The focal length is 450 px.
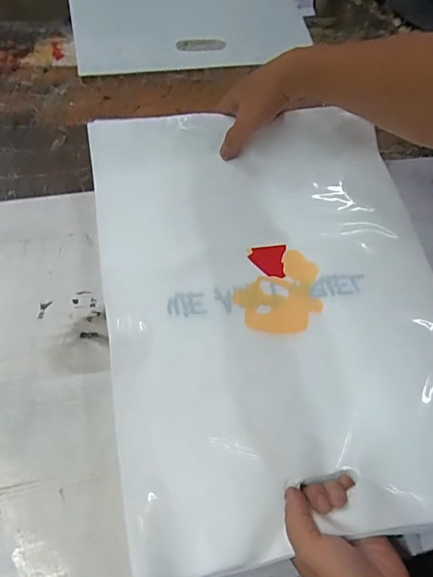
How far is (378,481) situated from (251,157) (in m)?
0.388

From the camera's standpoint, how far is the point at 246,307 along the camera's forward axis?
47.6 centimetres

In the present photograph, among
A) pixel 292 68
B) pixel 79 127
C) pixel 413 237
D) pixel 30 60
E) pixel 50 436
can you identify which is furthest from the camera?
pixel 30 60

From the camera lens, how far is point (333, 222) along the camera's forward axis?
0.534 metres

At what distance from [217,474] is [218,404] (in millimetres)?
67

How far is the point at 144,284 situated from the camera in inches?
18.84

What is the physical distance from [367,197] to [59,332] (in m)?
0.388

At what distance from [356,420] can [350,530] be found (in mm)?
107

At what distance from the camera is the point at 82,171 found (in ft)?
1.947

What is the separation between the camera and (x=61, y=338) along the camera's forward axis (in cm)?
46.4

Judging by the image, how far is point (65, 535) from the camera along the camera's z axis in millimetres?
377

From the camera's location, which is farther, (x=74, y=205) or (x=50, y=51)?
(x=50, y=51)

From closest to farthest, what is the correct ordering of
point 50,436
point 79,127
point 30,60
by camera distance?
1. point 50,436
2. point 79,127
3. point 30,60

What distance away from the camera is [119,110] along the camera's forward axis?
65.4 cm

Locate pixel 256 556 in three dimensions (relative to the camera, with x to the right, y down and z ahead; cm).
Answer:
(3.3, 21.9, 33.9)

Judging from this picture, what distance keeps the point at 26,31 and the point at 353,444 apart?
0.711 meters

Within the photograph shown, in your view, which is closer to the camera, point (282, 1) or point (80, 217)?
point (80, 217)

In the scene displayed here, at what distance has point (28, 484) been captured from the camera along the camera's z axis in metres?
0.394

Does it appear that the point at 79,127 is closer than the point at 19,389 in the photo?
No

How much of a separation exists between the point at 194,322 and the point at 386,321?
206 mm

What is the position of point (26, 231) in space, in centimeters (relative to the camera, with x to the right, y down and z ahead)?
(-21.7, -6.0, 53.2)

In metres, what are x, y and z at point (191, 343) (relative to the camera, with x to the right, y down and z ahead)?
(-0.024, 0.058, 0.448)

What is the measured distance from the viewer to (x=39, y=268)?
0.503 meters
